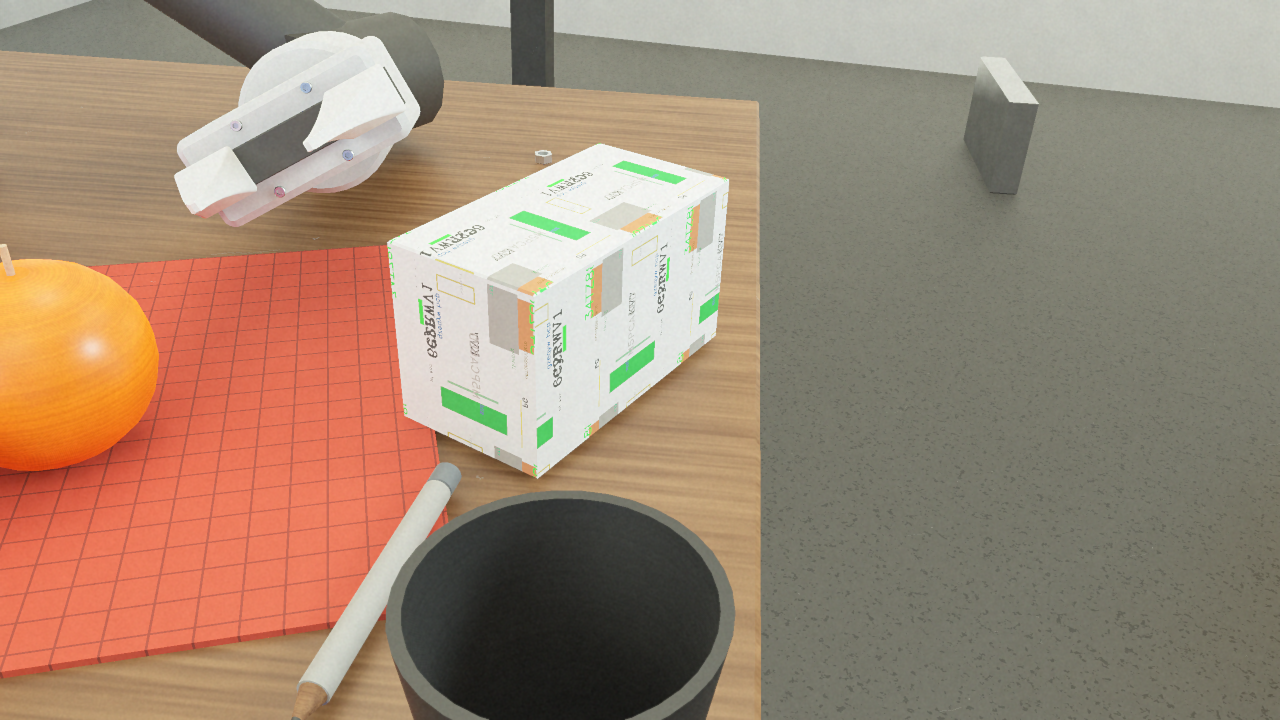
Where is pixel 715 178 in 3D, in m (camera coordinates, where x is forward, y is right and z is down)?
(0.413, 0.030, -0.072)

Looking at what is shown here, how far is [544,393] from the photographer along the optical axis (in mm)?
349

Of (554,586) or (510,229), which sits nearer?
(554,586)

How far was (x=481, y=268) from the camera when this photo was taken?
1.111ft

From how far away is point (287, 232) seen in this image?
20.92 inches

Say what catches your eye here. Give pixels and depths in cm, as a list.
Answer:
- pen (373,594): 30.1 cm

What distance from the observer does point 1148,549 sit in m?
1.343

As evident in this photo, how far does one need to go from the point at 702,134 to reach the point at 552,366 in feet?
1.218

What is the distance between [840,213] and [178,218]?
183.4 centimetres

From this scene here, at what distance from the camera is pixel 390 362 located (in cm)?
42.5

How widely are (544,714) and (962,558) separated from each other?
1148 mm

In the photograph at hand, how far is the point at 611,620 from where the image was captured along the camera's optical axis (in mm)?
251

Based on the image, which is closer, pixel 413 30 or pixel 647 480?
pixel 647 480

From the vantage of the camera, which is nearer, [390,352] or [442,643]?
[442,643]

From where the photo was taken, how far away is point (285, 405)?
0.396 metres

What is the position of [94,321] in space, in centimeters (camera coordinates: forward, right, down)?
(33.5, -17.6, -1.2)

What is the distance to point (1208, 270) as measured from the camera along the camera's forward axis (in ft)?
6.753

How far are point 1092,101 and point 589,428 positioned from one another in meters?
3.013
